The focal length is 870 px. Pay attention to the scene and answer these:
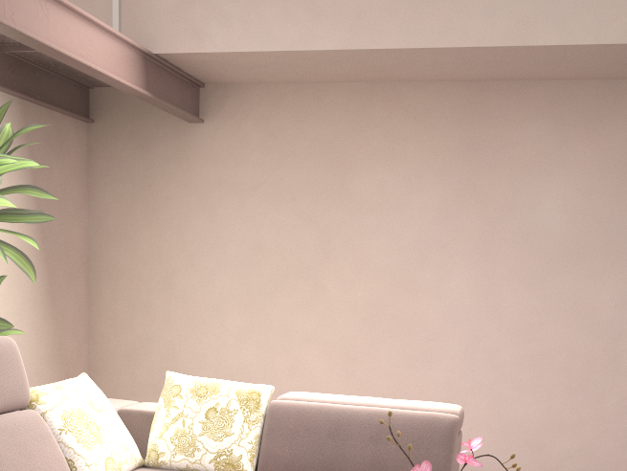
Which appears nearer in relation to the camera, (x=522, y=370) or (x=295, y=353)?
(x=522, y=370)

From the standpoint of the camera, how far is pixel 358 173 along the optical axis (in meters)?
5.07

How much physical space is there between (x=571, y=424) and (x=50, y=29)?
3.19m

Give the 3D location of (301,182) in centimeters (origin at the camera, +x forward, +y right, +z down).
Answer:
(515, -7, -28)

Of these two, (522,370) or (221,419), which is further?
(522,370)

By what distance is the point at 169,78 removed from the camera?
16.1 ft

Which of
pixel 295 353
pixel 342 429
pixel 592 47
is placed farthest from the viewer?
pixel 295 353

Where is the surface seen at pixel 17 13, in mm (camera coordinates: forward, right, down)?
(3533, -1098, -789)

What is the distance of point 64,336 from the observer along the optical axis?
202 inches

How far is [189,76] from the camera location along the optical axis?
508 centimetres

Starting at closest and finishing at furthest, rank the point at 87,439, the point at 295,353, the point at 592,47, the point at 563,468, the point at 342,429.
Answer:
the point at 87,439, the point at 342,429, the point at 592,47, the point at 563,468, the point at 295,353

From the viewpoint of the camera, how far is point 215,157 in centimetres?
528

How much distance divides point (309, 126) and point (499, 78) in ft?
3.40

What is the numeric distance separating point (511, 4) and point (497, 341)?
1.65 metres

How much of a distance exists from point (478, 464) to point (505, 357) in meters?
3.06

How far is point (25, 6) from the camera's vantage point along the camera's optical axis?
11.8ft

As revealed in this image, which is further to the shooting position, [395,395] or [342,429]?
[395,395]

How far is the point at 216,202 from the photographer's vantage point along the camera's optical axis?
5.27 meters

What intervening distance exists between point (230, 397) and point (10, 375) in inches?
36.8

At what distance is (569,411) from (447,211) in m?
1.28

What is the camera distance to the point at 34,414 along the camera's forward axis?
9.93 ft

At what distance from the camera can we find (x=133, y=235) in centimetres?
538

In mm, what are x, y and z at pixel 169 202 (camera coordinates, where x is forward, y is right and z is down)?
(5336, -846, -182)
